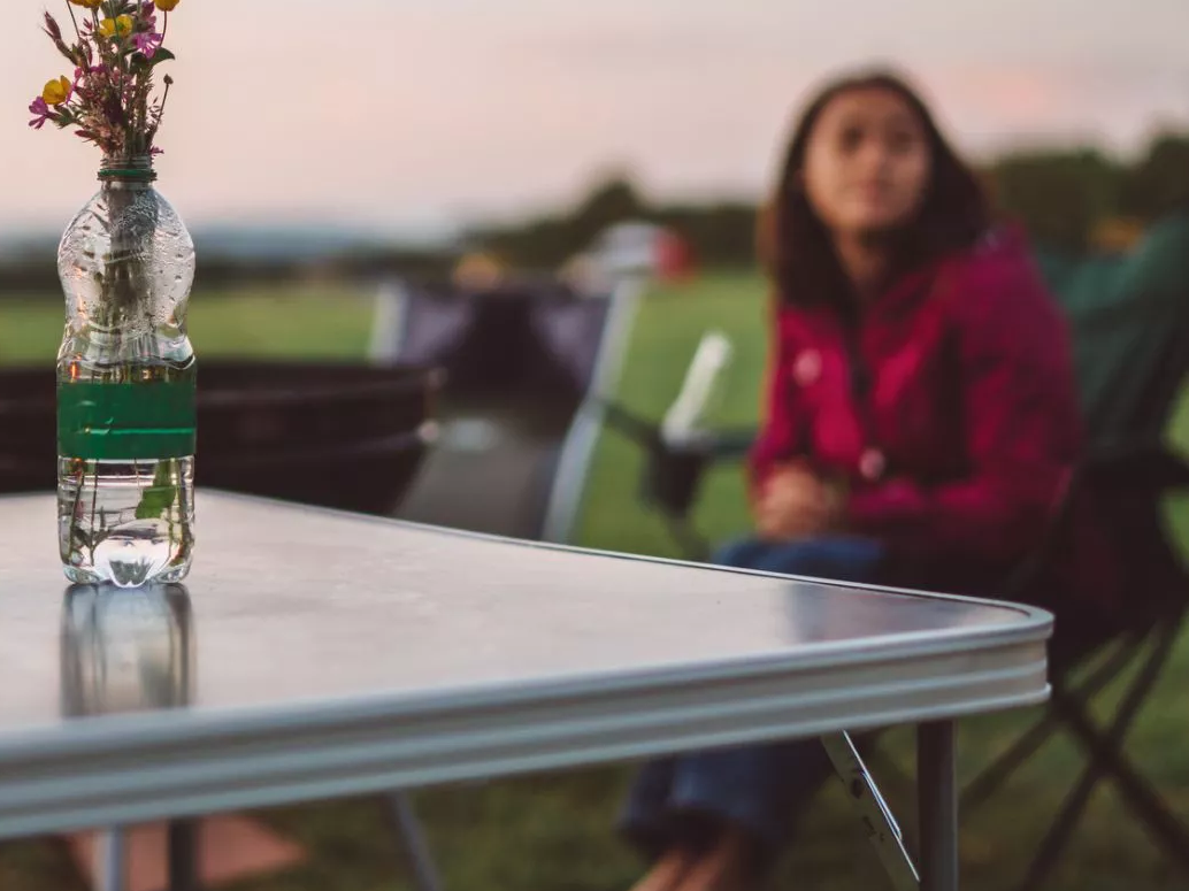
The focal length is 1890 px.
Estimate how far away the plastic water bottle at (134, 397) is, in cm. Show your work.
Endpoints: (126, 164), (126, 585)
Real span ≈ 28.5 cm
Span in pixels = 585 - 164 = 421 px
Depth = focal length · real span / span in pixels = 1890 · 28.5 / 421 = 127.9 cm
